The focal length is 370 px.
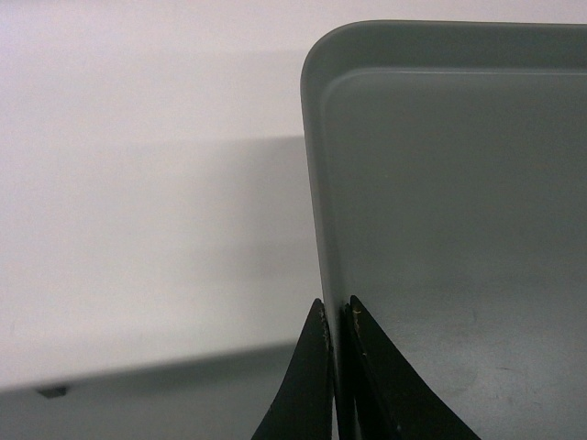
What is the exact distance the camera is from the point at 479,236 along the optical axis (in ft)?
0.393

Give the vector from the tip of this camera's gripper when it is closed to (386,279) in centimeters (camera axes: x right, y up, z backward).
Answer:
(1.7, 0.7, -1.0)

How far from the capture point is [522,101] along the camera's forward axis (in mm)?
154

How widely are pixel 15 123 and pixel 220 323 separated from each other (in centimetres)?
17.9

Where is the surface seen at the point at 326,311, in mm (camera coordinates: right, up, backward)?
(6, -21, -92)

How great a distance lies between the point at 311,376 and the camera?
71mm

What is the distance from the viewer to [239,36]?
0.880 feet

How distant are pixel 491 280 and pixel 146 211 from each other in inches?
6.67

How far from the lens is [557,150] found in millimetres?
142

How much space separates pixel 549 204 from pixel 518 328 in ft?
0.161

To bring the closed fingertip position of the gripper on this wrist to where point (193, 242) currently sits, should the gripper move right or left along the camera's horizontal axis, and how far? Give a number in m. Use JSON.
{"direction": "left", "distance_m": 0.064}

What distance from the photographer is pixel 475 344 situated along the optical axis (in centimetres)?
10.3

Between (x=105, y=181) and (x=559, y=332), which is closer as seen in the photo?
(x=559, y=332)

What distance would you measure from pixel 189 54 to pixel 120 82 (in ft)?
0.166

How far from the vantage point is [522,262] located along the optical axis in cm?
11.7

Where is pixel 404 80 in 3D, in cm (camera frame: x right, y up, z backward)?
(4.4, 6.1, -15.4)

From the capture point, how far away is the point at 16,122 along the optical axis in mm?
225

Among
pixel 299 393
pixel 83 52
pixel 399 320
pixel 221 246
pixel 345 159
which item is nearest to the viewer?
pixel 299 393

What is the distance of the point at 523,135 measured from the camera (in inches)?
5.69

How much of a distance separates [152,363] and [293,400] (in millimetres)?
128

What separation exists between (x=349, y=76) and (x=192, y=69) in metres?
0.145

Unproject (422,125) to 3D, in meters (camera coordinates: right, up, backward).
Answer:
(0.047, 0.039, -0.143)

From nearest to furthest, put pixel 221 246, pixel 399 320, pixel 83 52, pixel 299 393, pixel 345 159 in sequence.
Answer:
pixel 299 393 → pixel 399 320 → pixel 345 159 → pixel 221 246 → pixel 83 52

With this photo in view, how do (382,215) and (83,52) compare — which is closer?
(382,215)

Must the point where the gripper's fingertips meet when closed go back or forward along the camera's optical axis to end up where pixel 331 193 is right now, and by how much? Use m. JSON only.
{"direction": "forward", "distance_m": 0.025}

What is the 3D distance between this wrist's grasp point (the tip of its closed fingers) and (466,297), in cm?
4.2
